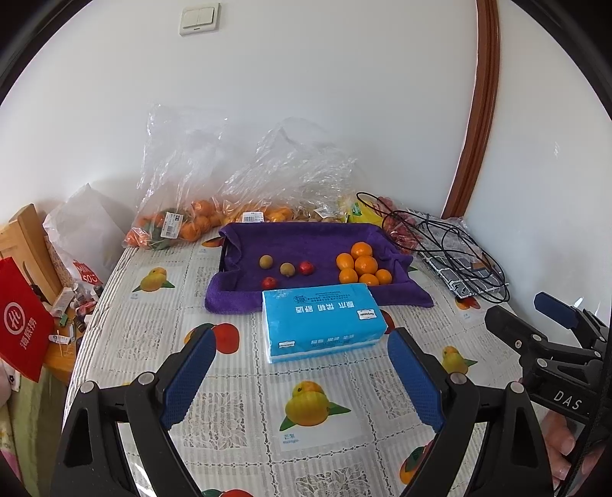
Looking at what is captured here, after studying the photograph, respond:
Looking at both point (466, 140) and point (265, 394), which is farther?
point (466, 140)

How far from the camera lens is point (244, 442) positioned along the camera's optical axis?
0.658 feet

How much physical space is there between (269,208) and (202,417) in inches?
16.42

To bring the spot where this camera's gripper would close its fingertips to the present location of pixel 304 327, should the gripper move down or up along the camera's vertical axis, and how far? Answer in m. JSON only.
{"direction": "down", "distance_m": 0.038}

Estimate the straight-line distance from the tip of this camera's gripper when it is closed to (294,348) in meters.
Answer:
0.153

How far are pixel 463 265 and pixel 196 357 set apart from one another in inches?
23.64

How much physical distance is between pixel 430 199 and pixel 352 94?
0.430 meters

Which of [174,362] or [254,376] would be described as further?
[254,376]

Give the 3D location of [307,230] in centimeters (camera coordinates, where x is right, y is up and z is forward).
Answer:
(1.1, 7.6, 51.4)

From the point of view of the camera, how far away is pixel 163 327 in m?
0.307

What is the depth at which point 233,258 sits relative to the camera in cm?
43.2

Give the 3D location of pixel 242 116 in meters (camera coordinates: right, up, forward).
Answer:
(-0.135, 0.339, 0.444)

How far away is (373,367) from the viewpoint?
0.972 ft

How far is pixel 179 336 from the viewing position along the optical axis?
11.85 inches

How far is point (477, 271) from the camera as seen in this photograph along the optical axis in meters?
0.481

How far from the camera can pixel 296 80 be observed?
411 mm

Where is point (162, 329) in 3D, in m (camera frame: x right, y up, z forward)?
(-0.212, -0.098, 0.304)

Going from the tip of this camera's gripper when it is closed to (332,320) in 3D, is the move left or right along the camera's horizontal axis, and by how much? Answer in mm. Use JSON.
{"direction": "right", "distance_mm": 38}

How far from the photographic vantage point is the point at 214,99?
0.403 metres

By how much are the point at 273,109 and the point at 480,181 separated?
0.662m

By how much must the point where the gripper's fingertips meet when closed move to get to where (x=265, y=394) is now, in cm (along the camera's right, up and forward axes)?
(-4.5, -12.4, 12.5)

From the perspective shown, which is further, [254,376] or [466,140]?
[466,140]

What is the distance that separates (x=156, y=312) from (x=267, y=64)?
0.547 meters

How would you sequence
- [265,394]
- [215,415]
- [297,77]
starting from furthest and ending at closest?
[297,77] → [265,394] → [215,415]

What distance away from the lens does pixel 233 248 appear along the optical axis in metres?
0.449

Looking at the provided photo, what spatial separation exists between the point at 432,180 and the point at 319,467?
78.0 centimetres

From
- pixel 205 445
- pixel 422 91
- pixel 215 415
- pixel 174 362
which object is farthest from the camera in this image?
pixel 422 91
